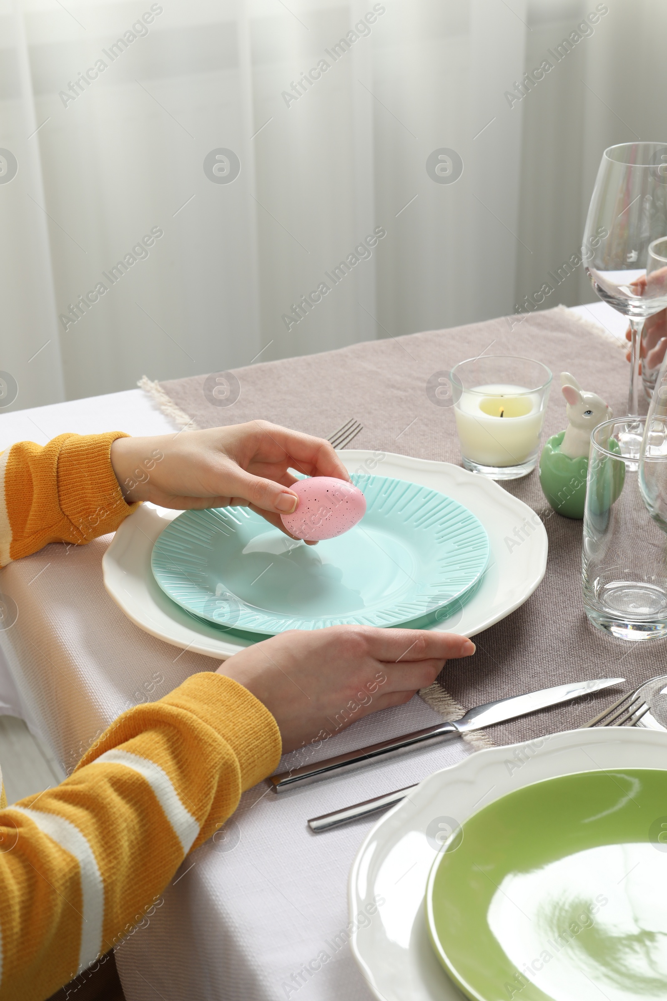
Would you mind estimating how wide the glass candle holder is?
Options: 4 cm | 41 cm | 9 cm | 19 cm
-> 9 cm
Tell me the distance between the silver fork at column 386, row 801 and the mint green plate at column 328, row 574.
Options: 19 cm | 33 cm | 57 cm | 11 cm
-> 19 cm
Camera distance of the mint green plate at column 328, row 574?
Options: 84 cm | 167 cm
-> 84 cm
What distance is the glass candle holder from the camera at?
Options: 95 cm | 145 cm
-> 95 cm
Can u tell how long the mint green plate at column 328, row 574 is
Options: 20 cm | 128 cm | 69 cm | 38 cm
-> 20 cm
